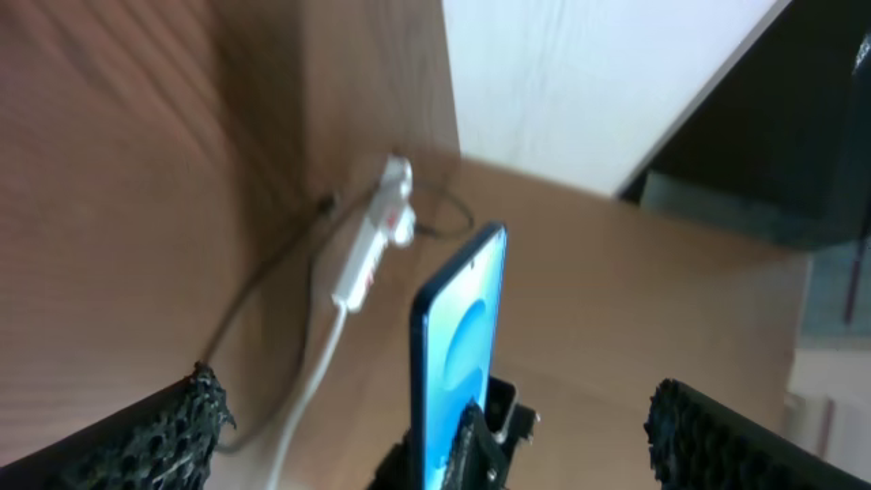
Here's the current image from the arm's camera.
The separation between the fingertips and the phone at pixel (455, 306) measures 3.4 in.
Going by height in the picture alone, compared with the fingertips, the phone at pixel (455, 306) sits higher.
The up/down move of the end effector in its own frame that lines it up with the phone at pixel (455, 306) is 1.2 in down.
